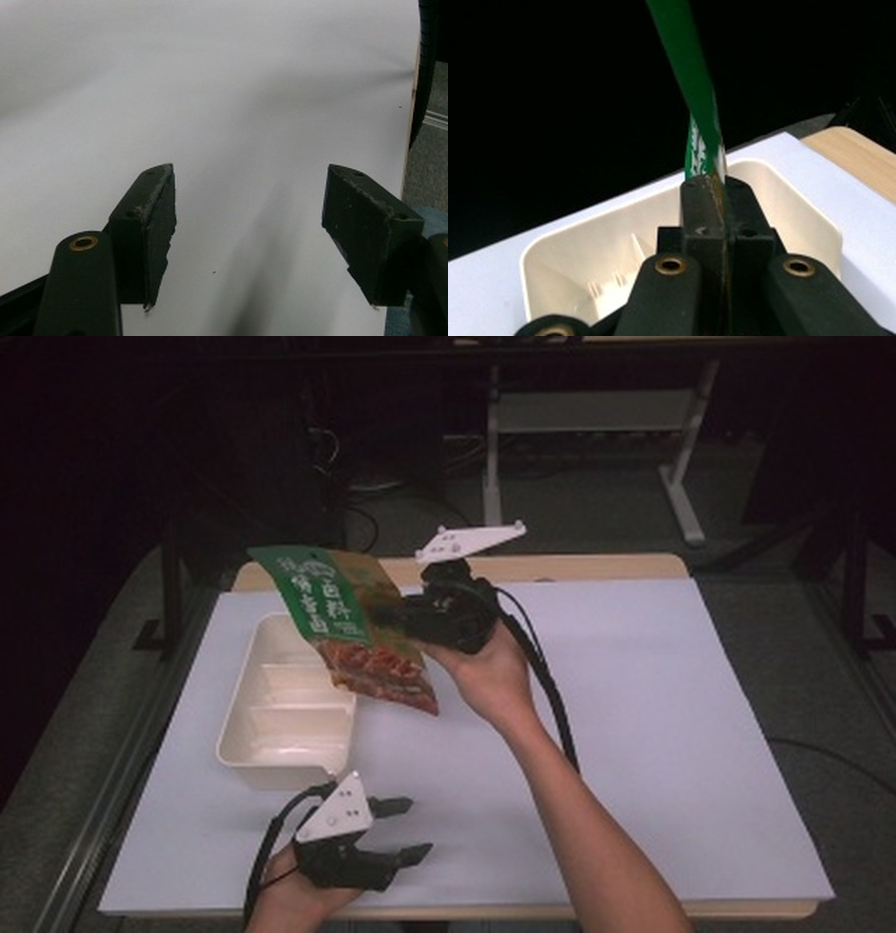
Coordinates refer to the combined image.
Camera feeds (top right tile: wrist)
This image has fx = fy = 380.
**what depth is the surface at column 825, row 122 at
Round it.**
About 146 centimeters from the camera.

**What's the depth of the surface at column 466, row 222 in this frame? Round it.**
Approximately 107 centimeters.

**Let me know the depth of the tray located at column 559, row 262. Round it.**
34 centimeters, roughly.

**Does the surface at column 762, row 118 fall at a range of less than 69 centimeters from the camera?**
no

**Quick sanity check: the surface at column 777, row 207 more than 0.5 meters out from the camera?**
no

